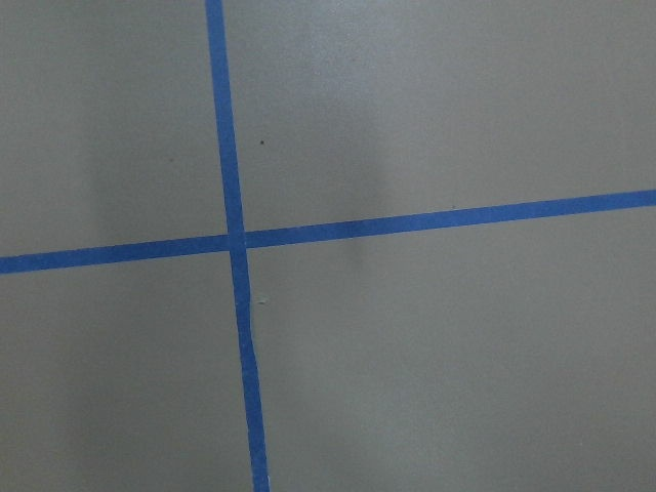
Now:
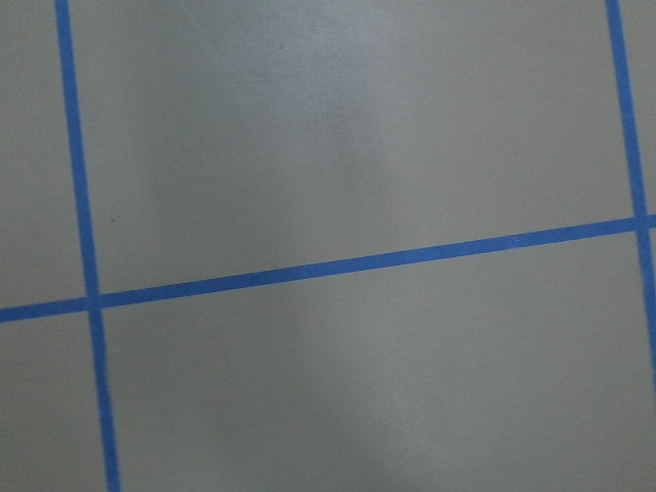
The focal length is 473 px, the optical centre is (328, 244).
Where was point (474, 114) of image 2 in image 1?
out of view
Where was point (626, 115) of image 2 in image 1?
out of view
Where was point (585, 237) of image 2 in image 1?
out of view
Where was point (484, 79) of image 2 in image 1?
out of view
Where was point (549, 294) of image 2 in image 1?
out of view
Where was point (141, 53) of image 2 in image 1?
out of view
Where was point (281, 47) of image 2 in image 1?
out of view
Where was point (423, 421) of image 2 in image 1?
out of view
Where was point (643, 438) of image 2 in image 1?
out of view
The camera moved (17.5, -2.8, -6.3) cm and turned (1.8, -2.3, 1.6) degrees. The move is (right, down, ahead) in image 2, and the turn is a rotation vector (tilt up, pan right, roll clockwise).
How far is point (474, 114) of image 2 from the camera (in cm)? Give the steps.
In image 1: out of view, so can't triangulate
Depth by eye ≈ 35.3 cm
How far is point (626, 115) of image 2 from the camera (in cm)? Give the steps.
In image 1: out of view, so can't triangulate
Depth by eye ≈ 35.4 cm
